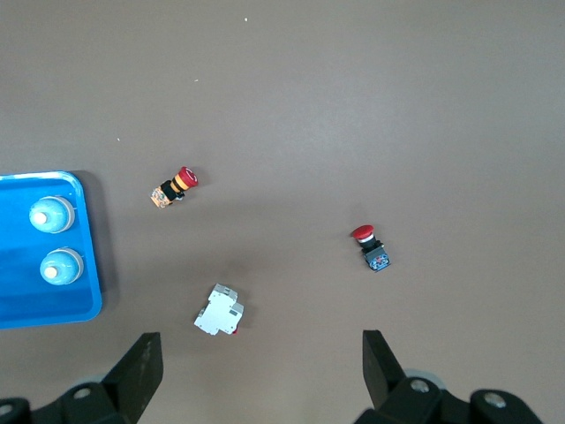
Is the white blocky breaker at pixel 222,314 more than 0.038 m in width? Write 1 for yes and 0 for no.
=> 1
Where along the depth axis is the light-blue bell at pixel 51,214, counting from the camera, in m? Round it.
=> Approx. 0.56 m
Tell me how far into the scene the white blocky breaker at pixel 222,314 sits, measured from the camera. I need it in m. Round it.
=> Approx. 0.60 m
